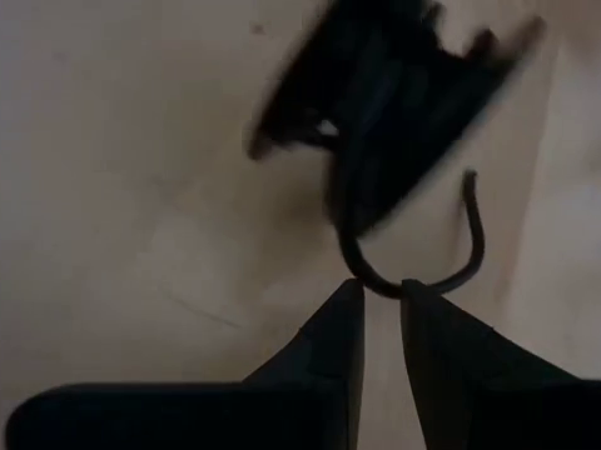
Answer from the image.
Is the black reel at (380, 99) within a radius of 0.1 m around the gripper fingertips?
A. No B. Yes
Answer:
B. Yes
